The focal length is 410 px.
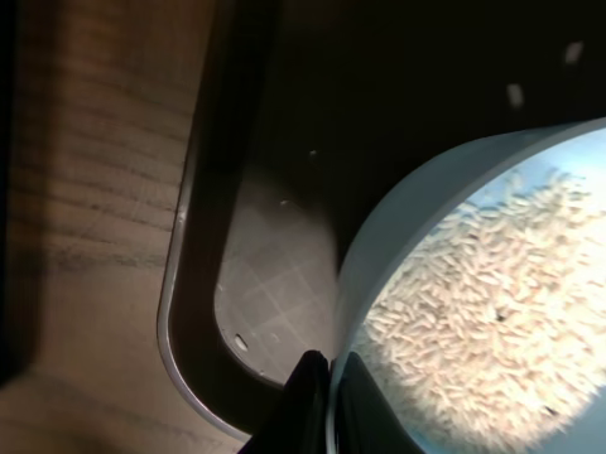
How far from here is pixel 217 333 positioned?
138 mm

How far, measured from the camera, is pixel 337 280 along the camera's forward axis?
0.134 metres

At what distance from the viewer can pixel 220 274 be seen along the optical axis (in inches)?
5.19

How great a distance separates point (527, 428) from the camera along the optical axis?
12.9 cm

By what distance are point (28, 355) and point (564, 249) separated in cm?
17.7

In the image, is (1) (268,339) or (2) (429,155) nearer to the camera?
(2) (429,155)

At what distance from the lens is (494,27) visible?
0.109 m

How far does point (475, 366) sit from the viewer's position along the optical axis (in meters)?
0.125

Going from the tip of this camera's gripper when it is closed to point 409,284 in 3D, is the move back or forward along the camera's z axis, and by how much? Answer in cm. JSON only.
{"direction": "forward", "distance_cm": 2.4}

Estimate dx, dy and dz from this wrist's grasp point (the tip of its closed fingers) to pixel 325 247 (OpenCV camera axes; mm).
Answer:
(3, -27, 35)

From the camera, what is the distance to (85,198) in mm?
124

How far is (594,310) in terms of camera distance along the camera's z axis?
12.4cm

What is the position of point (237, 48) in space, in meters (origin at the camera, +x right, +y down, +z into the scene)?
(-0.017, -0.047, 0.110)

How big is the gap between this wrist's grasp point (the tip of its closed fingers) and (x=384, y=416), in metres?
0.033

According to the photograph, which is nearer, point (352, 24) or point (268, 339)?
point (352, 24)

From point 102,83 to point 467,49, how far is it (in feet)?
0.329

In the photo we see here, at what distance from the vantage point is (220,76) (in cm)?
11.2

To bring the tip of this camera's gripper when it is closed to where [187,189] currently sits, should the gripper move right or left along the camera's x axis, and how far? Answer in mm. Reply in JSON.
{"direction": "left", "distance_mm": 37}

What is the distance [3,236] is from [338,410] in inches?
4.50

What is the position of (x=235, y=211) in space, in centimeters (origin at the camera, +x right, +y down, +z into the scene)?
(-2.0, -0.5, 12.5)

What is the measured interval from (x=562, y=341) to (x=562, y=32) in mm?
93

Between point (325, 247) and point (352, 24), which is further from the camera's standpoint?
point (325, 247)

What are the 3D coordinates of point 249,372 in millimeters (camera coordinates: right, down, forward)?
(-19, 51, 144)

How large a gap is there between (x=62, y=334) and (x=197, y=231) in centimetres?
6.1

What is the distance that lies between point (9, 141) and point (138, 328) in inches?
2.65
